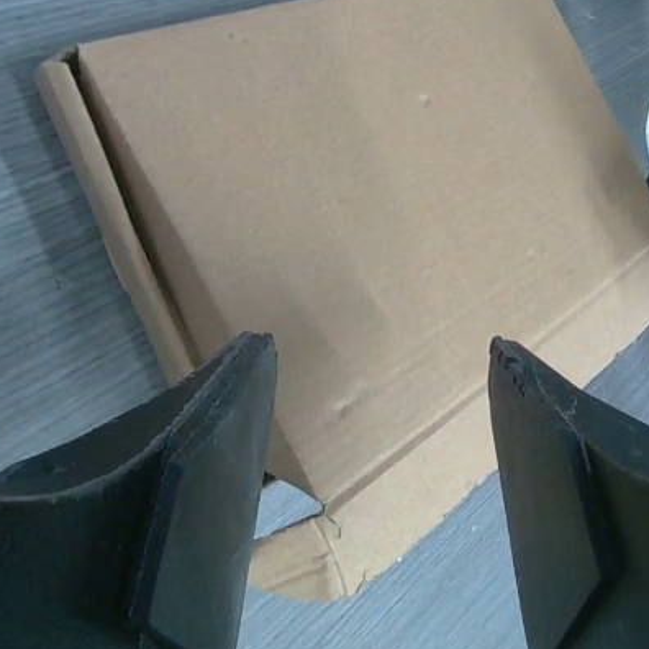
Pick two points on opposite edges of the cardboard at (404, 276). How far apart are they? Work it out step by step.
True size: about 15.8 cm
Endpoints: (284, 4), (489, 470)
Apparent size = sqrt((489 - 284)^2 + (470 - 4)^2) = 509 px
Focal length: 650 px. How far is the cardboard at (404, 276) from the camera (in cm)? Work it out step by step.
Depth = focal length * true size / apparent size = 650 * 15.8 / 509 = 20.2 cm
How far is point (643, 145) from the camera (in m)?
0.401
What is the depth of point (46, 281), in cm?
18.5
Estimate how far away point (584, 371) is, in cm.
23.5
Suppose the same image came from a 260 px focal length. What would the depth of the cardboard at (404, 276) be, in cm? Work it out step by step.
Depth = focal length * true size / apparent size = 260 * 15.8 / 509 = 8.1 cm
